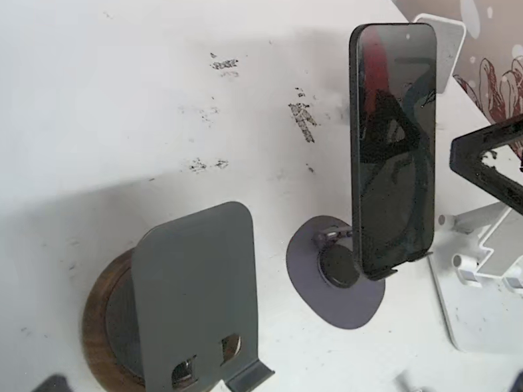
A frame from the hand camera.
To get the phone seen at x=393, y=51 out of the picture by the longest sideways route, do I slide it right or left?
left
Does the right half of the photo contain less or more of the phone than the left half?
more
